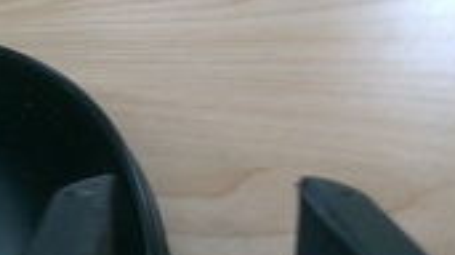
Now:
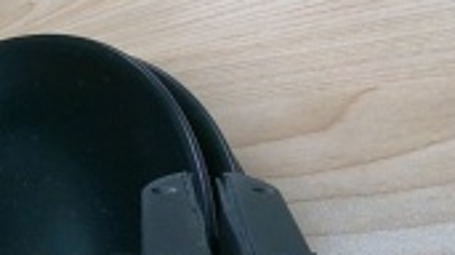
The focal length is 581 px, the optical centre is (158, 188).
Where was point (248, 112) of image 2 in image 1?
[151, 164]
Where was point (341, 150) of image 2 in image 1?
[230, 219]
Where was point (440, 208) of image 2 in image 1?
out of view
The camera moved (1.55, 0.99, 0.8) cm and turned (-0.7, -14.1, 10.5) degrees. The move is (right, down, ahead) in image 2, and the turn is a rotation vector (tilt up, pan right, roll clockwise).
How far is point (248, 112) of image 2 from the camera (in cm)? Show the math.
Same point in image 1: (151, 164)
Lens distortion: small
Without the rotation = (151, 164) rotated by (0.7, 14.1, -10.5) degrees = (291, 145)
Parallax in x = 291 - 248 = 43 px
Pixels from centre = 291 - 158 = 133 px
Depth = (focal length · move right - pixels from centre · move ahead) / parallax = (581 · 1.55 - 133 · 0.8) / 43 = (900.55 - 106.4) / 43 = 794.15 / 43 = 18.5 cm
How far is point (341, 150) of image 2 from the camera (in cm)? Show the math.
Same point in image 1: (230, 219)
Lens distortion: small
Without the rotation = (230, 219) rotated by (0.7, 14.1, -10.5) degrees = (386, 185)
Parallax in x = 386 - 341 = 45 px
Pixels from centre = 386 - 158 = 228 px
Depth = (focal length · move right - pixels from centre · move ahead) / parallax = (581 · 1.55 - 228 · 0.8) / 45 = (900.55 - 182.4) / 45 = 718.15 / 45 = 16.0 cm
